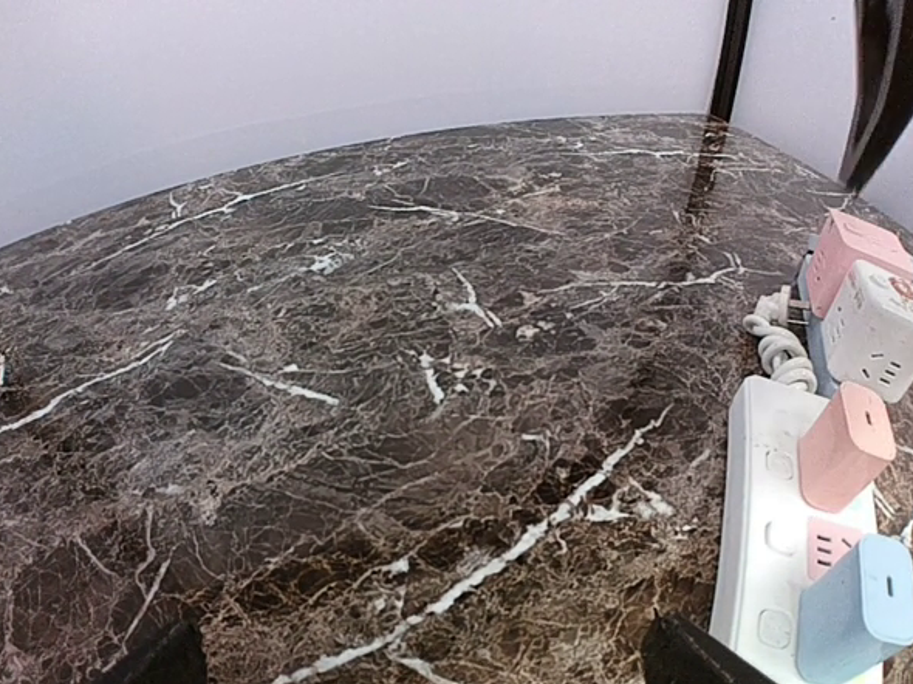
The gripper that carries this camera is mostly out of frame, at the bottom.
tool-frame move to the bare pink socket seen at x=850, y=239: 27.1 centimeters right / 6.2 centimeters up / 20.4 centimeters forward
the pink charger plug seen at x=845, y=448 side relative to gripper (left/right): Right
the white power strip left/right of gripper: Right
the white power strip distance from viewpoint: 17.0 centimeters
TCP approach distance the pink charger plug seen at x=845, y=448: 7.8 centimeters
